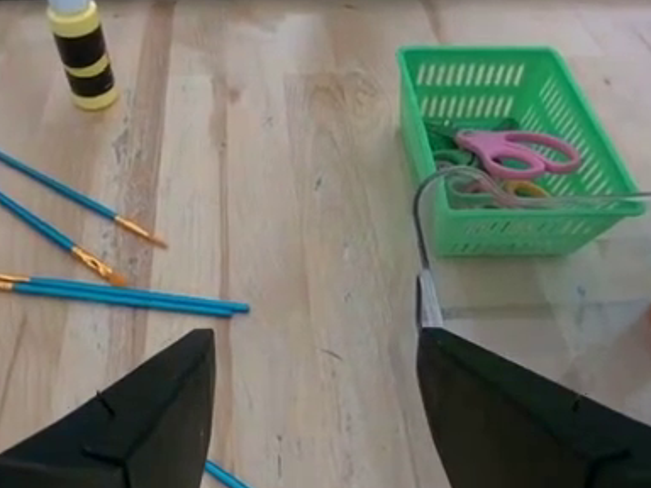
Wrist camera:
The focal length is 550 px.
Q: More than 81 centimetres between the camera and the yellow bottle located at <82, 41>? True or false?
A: false
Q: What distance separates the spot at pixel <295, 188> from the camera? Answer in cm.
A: 37.8 centimetres
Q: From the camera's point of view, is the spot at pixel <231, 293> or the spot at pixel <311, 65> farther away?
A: the spot at pixel <311, 65>
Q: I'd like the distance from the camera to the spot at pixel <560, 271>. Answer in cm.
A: 35.5 centimetres
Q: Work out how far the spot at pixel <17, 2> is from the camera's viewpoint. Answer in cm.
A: 49.4 centimetres
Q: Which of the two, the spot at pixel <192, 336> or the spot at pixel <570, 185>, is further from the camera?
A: the spot at pixel <570, 185>
